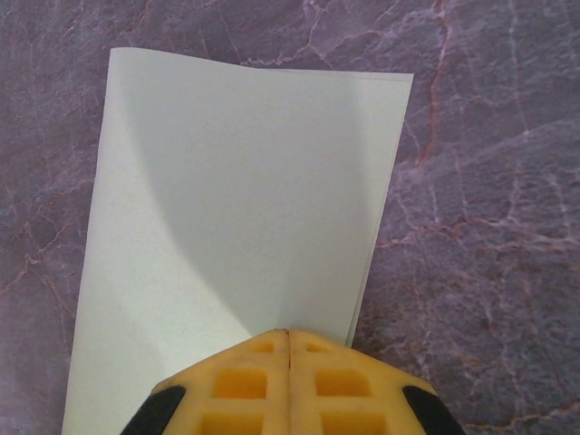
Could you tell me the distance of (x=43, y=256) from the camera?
0.522 feet

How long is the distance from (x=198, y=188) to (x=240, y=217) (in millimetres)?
18

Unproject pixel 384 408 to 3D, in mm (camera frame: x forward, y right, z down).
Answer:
(58, 15, 32)

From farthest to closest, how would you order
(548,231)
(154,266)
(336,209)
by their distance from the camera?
(154,266) → (336,209) → (548,231)

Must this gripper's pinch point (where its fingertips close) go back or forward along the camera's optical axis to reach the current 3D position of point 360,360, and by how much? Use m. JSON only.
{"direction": "back", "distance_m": 0.020}

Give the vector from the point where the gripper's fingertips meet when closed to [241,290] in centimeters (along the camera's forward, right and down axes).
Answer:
(0.6, -1.5, -1.4)

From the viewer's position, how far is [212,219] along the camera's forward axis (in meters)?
0.10

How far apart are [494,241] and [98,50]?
153mm

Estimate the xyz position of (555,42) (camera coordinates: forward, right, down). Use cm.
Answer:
(6.7, 5.0, -3.3)

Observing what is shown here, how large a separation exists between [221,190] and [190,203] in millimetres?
12

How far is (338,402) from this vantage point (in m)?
0.06

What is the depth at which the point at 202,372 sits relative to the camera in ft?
0.23

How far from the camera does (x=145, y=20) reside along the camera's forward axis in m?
0.12

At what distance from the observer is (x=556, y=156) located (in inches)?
2.62

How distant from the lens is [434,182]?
0.08 m

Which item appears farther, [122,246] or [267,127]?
[122,246]

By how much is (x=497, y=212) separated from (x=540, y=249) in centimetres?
1.0

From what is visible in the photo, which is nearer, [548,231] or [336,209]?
[548,231]

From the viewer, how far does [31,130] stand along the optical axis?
0.17 m

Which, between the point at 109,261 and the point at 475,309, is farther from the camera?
the point at 109,261

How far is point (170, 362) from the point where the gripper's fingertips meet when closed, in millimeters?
46

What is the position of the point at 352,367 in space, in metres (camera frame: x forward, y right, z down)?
(0.071, 0.012, 0.031)

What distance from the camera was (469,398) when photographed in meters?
0.07

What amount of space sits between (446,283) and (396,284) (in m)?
0.01

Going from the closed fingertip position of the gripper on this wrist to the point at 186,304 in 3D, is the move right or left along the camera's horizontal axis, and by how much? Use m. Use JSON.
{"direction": "left", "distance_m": 0.034}

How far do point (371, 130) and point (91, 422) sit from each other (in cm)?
14.9

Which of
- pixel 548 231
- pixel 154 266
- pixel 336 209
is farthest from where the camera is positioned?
pixel 154 266
